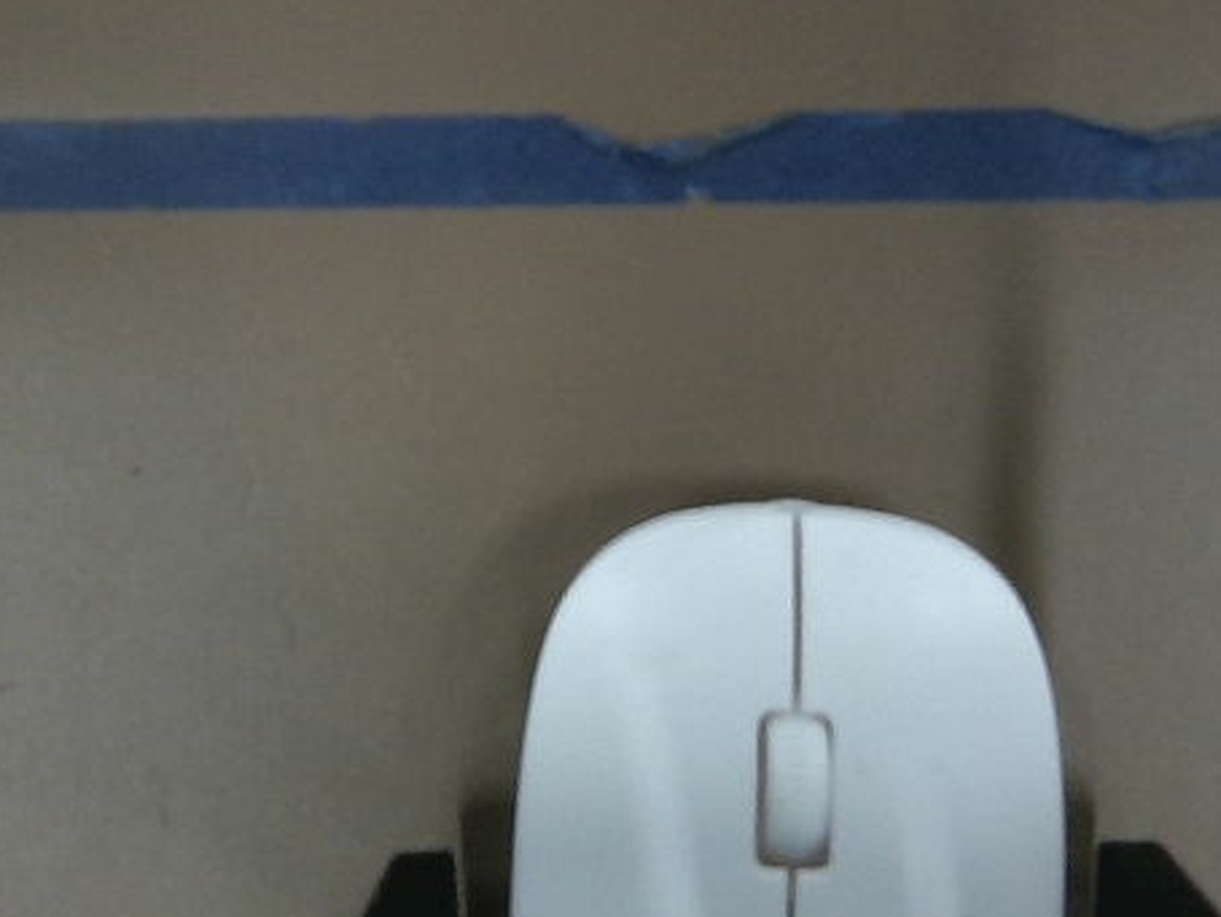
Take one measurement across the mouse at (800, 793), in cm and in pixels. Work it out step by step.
Real size ≈ 5.6 cm
Endpoints: (520, 793), (1060, 793)
Size in the image = 1060 - 520 = 540 px
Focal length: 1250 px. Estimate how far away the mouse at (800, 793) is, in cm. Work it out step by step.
Depth = focal length · real size / size in the image = 1250 · 5.6 / 540 = 13.0 cm
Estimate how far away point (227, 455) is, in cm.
14.4
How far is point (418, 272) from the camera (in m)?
0.14
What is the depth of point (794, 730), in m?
0.13
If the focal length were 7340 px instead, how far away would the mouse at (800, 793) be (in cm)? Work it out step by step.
Depth = focal length · real size / size in the image = 7340 · 5.6 / 540 = 76.1 cm
